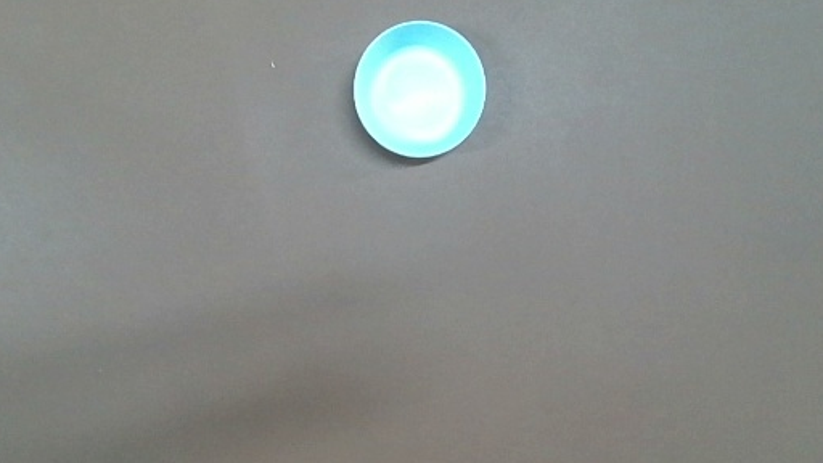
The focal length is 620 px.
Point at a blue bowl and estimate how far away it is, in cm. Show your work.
Pixel: (418, 84)
Endpoints: (419, 21), (419, 158)
Size in the image = 158 - 21 = 137 px
Real size ~ 12.3 cm
Distance = focal length * real size / size in the image = 620 * 12.3 / 137 = 55.7 cm
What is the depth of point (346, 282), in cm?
62.9
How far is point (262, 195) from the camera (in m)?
0.614
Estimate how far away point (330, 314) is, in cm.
63.3
